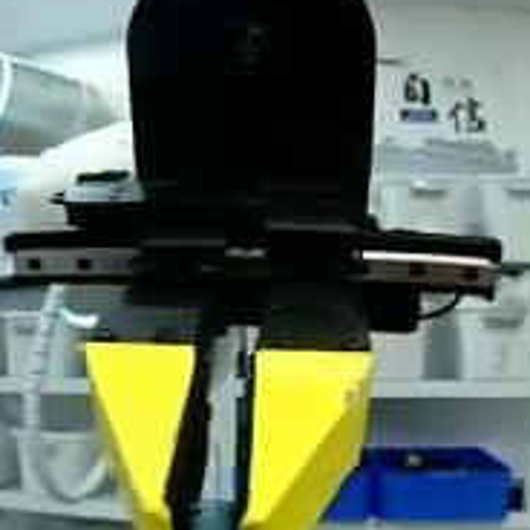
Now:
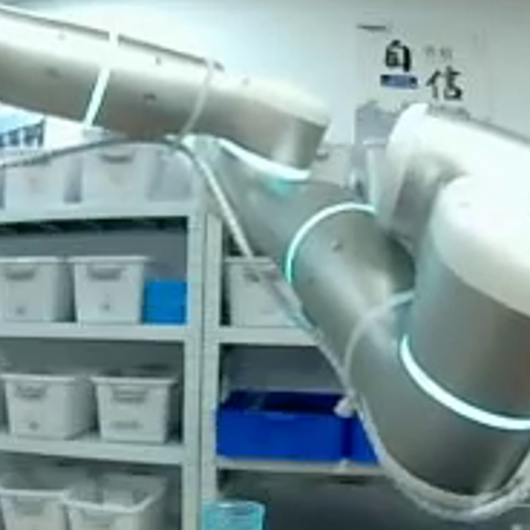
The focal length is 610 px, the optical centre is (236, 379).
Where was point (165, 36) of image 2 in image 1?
hidden
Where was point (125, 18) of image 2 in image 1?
hidden
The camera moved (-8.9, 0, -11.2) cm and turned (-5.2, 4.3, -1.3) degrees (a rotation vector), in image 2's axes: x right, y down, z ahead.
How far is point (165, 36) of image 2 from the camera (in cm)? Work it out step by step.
Same point in image 1: hidden, so can't triangulate
Estimated depth ~ 243.8 cm
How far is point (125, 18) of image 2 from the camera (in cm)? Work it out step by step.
Same point in image 1: hidden, so can't triangulate
Estimated depth ~ 245.2 cm
